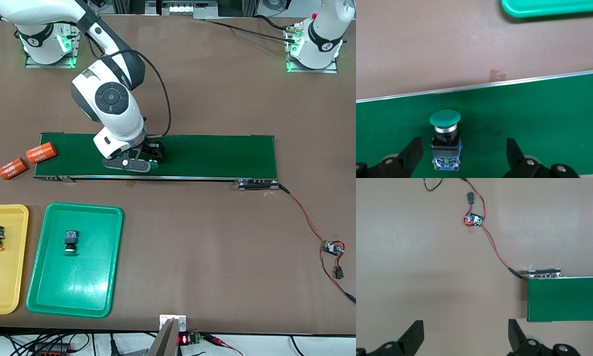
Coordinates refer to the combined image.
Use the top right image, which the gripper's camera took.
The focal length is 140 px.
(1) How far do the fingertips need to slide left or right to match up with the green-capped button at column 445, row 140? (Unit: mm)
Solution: left: 26 millimetres
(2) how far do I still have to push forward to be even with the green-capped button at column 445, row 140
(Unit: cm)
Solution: ~1.5 centimetres
